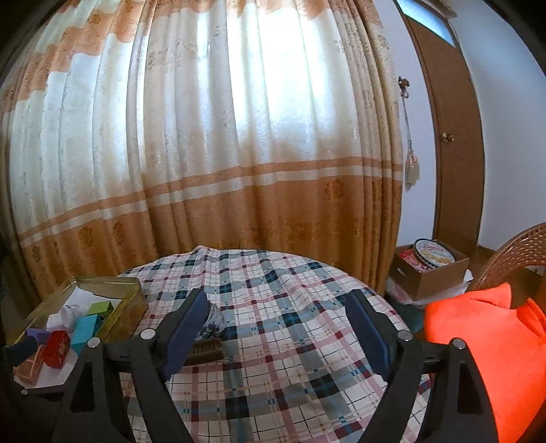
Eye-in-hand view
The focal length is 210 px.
- Compute the depth difference, the spot at pixel (422, 88) minus the spot at pixel (247, 201). Give it in millimeters. No need to be exact. Format: JSON
- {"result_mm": 147}
- Guess how far the spot at pixel (255, 348) is from the lens. Give it in millimeters. No need to be exact. Format: JSON
- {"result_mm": 212}
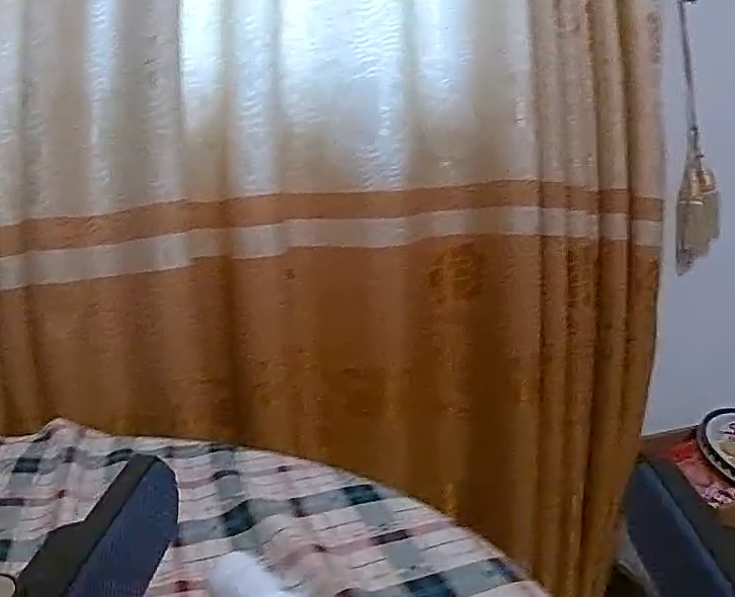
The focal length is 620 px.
- Compute the depth difference, the spot at pixel (404, 464) minus the spot at pixel (302, 16). Give it in millimeters. No need to be exact. Format: JSON
- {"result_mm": 133}
- Guess how far the spot at pixel (720, 583) is from the lens. Give it in millimeters. No need to be exact. Format: JSON
- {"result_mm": 70}
